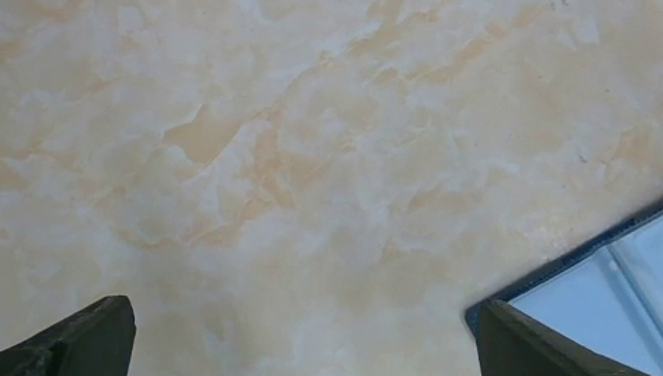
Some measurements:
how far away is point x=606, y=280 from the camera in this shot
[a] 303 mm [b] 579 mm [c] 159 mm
a

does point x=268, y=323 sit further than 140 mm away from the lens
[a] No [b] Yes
b

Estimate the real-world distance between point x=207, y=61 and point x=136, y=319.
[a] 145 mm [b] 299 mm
a

